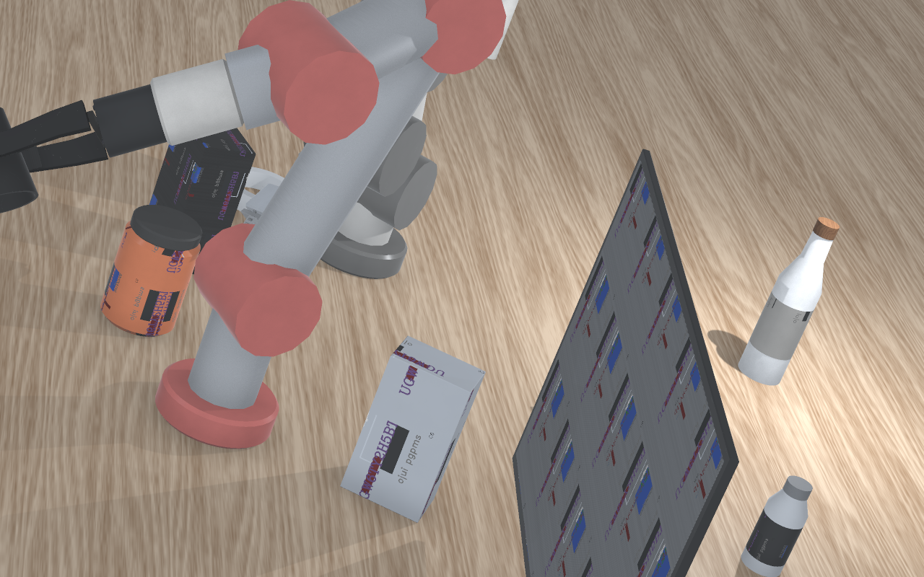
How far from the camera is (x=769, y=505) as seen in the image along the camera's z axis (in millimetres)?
2572

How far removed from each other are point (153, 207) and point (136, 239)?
57 millimetres

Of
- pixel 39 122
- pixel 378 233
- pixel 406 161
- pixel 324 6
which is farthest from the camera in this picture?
pixel 324 6

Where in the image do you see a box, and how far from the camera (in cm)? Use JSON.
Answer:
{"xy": [412, 428], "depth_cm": 239.5}

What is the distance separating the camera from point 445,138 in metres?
3.43

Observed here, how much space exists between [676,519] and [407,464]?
1.967ft

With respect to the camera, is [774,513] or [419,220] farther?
[419,220]

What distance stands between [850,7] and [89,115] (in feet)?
10.05

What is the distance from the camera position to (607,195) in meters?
3.46

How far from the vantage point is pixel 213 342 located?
240.9 cm

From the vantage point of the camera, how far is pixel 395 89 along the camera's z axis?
2.31 metres

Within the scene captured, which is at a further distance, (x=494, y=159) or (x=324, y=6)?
(x=324, y=6)

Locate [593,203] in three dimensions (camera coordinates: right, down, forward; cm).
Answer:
(19.3, -12.6, 341.0)

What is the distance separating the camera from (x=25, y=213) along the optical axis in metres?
2.74

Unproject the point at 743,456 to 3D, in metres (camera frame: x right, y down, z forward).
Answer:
(0.344, 0.205, 2.840)

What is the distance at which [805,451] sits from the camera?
291.4 centimetres

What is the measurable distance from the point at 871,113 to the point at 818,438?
146.5cm

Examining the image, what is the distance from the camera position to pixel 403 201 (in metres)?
2.87

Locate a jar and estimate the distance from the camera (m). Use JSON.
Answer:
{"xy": [151, 270], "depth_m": 2.535}
